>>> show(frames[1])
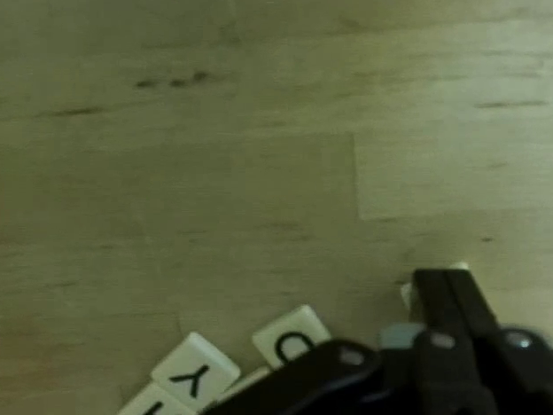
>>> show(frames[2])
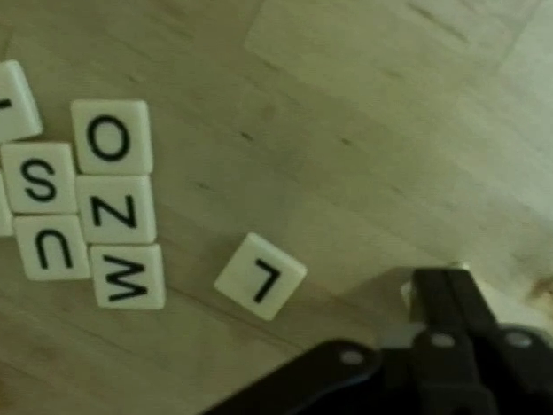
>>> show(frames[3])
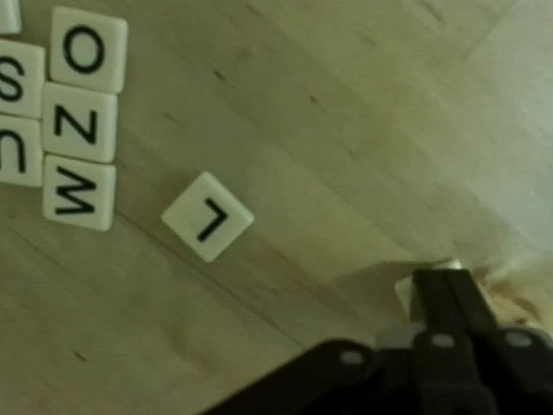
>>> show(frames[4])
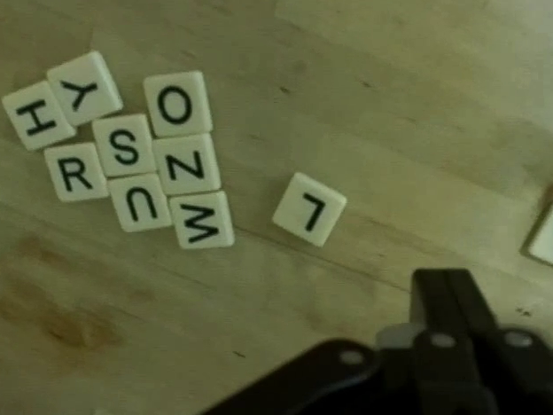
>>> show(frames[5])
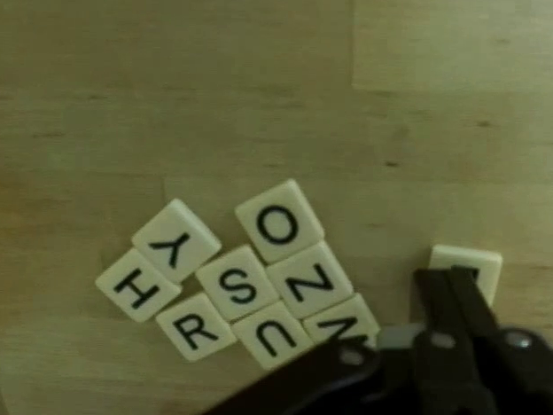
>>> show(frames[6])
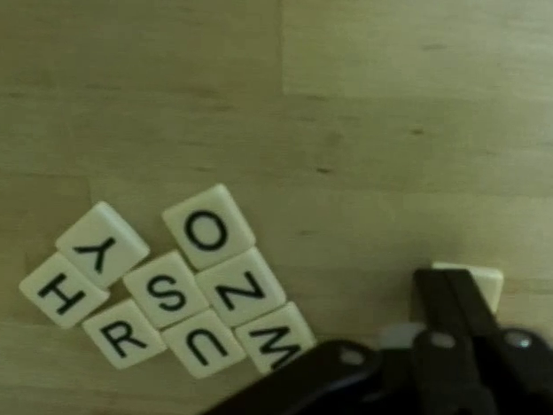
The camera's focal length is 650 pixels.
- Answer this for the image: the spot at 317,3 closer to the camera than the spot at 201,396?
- yes
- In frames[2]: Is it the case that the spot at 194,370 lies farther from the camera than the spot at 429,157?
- yes
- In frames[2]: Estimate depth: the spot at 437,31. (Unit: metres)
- Maybe 0.151 m.
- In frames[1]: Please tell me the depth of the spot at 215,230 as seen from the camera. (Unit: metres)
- Depth: 0.169 m.
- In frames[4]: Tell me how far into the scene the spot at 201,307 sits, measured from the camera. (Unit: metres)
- It's roughly 0.231 m from the lens.
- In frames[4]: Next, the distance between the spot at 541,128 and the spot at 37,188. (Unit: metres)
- Straight line: 0.165 m.
